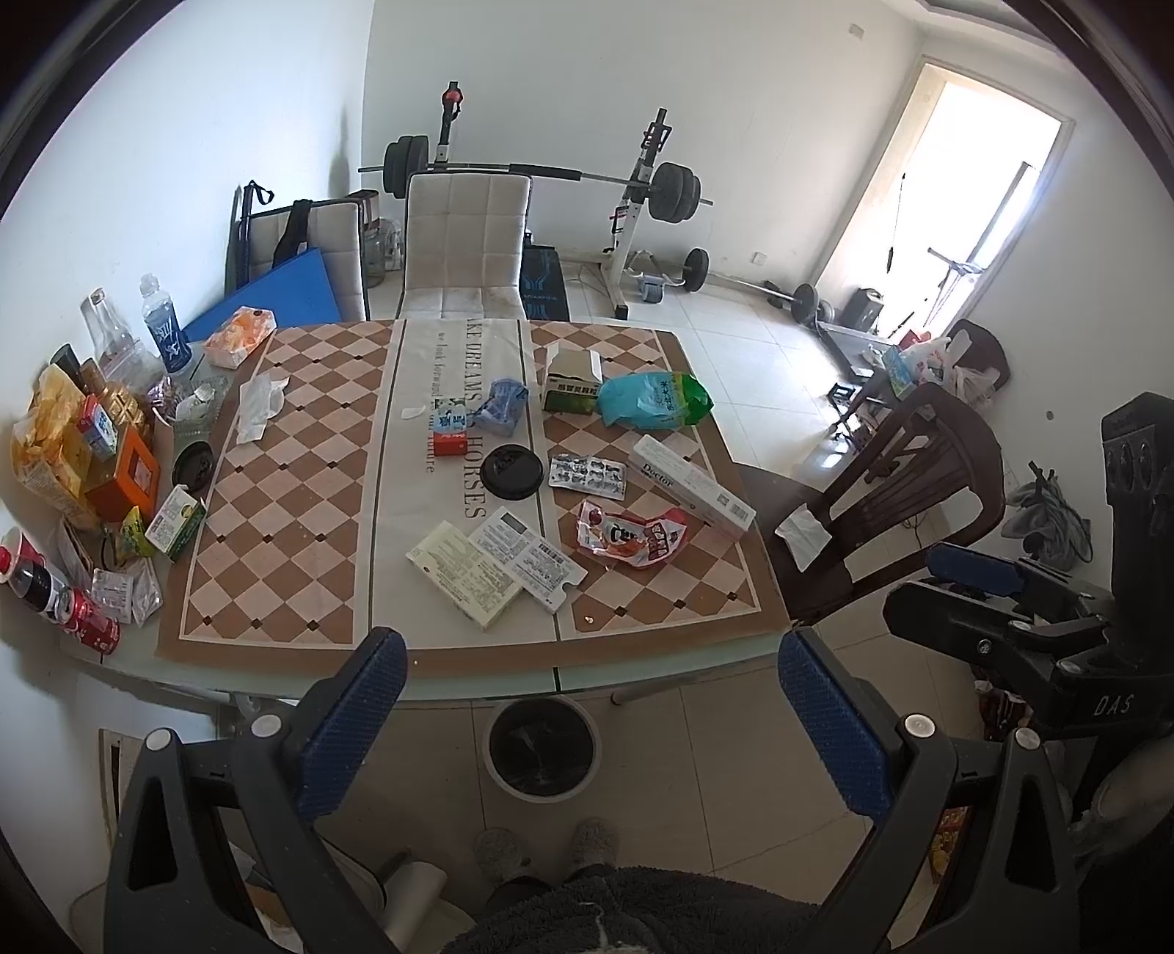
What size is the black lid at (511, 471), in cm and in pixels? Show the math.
Actual size ≈ 8.7 cm
Opposite edges: (485, 458), (540, 486)
Size in pixels = √((540 - 485)² + (486 - 458)²) = 62 px
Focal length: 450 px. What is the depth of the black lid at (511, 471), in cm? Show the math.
Depth = focal length × actual size / size in pixels = 450 × 8.7 / 62 = 63.1 cm
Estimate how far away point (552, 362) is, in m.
0.66
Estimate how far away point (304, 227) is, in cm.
87.2
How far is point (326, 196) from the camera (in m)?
1.39
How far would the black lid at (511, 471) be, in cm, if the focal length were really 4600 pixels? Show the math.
Depth = focal length × actual size / size in pixels = 4600 × 8.7 / 62 = 645.5 cm
